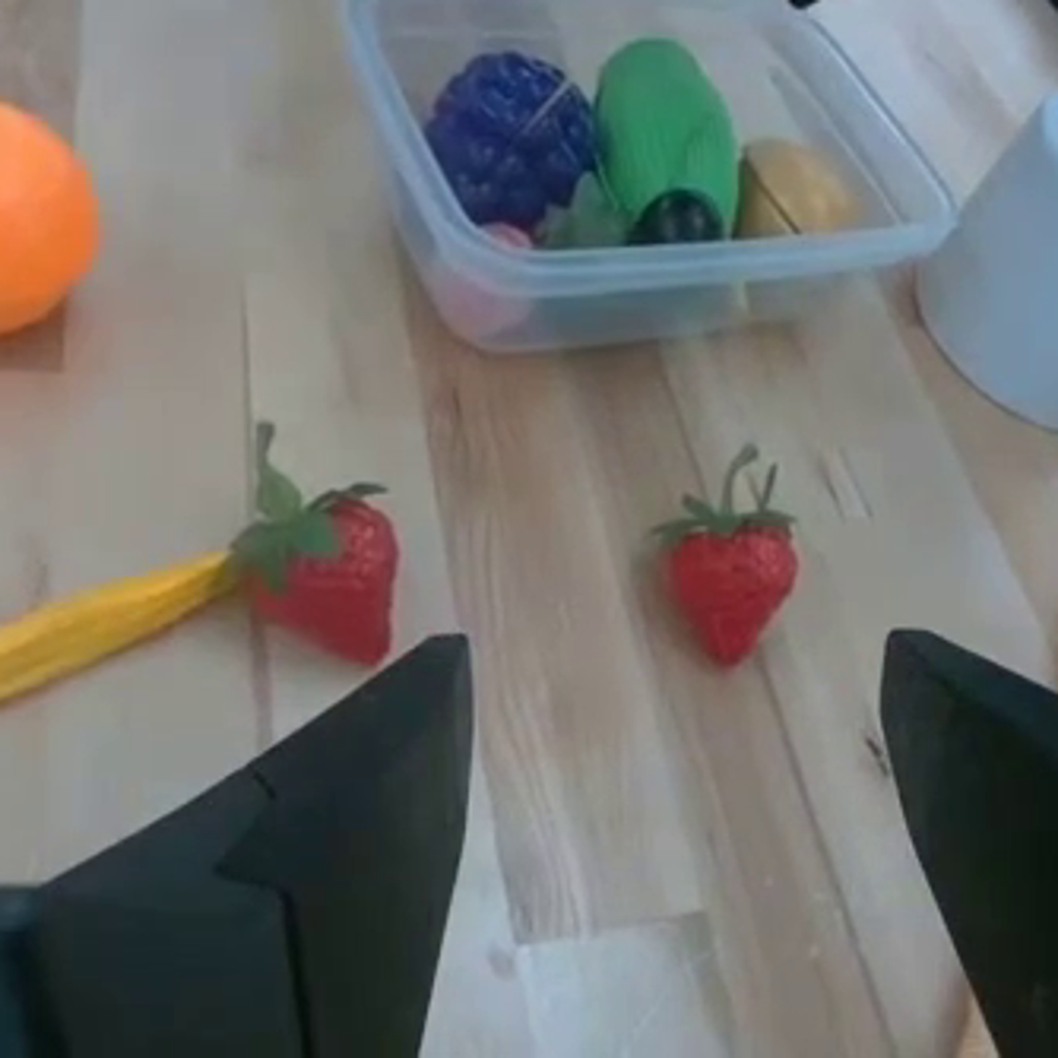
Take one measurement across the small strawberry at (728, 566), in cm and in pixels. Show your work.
Real span ≈ 3.4 cm
Opposite edges: (681, 606), (788, 517)
Apparent span = √((788 − 681)² + (606 − 517)²) = 139 px
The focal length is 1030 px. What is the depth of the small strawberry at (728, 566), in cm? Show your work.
Depth = focal length × real span / apparent span = 1030 × 3.4 / 139 = 25.2 cm
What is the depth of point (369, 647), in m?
0.226
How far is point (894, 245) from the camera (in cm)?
30.3
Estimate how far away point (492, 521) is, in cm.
26.5
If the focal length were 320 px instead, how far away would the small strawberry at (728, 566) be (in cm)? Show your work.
Depth = focal length × real span / apparent span = 320 × 3.4 / 139 = 7.8 cm
